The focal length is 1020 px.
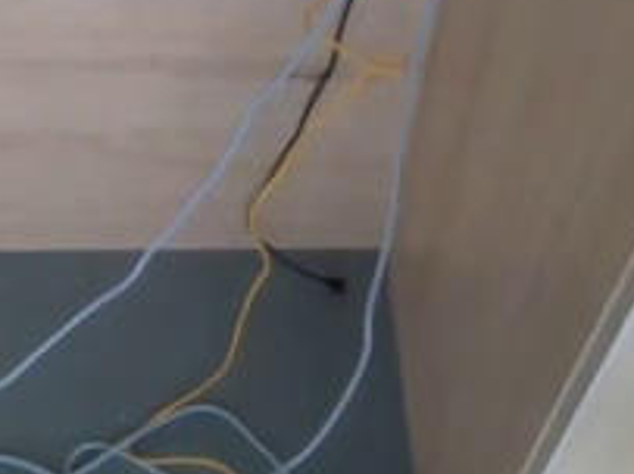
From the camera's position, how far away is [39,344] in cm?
122.8

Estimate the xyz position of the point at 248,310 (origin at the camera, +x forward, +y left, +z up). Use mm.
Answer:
(1262, 78, -88)

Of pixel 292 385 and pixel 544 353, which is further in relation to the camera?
pixel 292 385

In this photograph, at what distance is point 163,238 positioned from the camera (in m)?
1.296

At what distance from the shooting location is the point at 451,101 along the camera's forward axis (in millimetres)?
965

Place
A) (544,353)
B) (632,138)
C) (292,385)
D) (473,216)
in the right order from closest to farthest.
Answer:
(632,138) → (544,353) → (473,216) → (292,385)

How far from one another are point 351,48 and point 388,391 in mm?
401

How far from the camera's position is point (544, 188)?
2.331 ft

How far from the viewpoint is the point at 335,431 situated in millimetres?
1186

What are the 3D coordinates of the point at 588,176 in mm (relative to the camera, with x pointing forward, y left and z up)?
(635, -165, 36)

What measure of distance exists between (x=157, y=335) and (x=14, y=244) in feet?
0.726

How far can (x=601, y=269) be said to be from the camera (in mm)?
614

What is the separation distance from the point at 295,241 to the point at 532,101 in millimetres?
606

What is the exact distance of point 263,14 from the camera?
1.026 meters

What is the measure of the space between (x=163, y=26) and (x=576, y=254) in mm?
536

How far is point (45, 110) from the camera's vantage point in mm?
1120

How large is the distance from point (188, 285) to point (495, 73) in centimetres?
56.5

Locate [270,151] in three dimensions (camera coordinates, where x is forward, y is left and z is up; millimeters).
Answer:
(1184, 49, 95)

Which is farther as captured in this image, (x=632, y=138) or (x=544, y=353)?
(x=544, y=353)

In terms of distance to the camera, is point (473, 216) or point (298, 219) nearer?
point (473, 216)

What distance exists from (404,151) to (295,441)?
341mm

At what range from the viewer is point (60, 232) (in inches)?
50.35

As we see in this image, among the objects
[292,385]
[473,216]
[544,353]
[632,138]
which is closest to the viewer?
[632,138]
